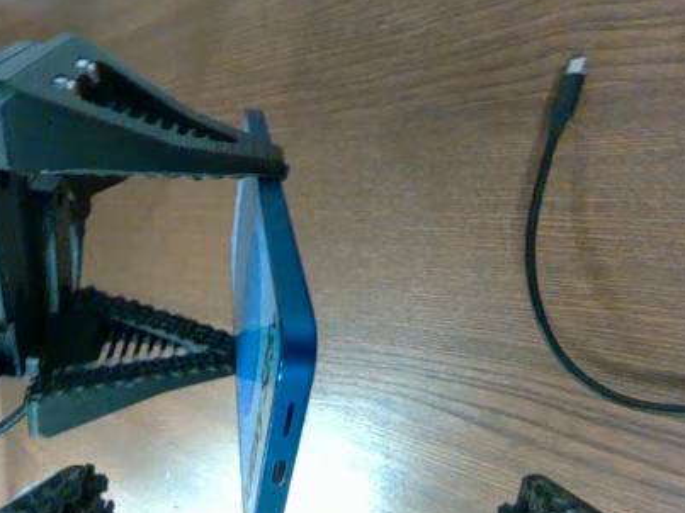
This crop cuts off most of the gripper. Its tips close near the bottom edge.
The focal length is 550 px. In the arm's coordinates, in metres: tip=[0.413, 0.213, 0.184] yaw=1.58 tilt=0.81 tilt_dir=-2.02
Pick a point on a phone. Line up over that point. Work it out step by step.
Phone: at (271, 296)
Going straight down, the gripper lands at: (623, 345)
Error right in the picture ≈ -0.027 m
Error up in the picture ≈ 0.032 m
Picture right, in the arm's axes = (cos(yaw), sin(yaw)) = (cos(1.58), sin(1.58)) = (-0.009, 1.000)
Picture up, in the arm's axes = (-sin(yaw), cos(yaw)) = (-1.000, -0.009)
Move = error right × picture right + error up × picture up = -0.027 × (-0.009, 1.000) + 0.032 × (-1.000, -0.009) = (-0.032, -0.027) m
New position = tip + move = (0.413, 0.213) + (-0.032, -0.027) = (0.381, 0.186) m
Distance to move = √((-0.032)² + (-0.027)²) = 0.042 m
Already lined up (within 0.02 m)? 0.042 ≥ 0.02, so no
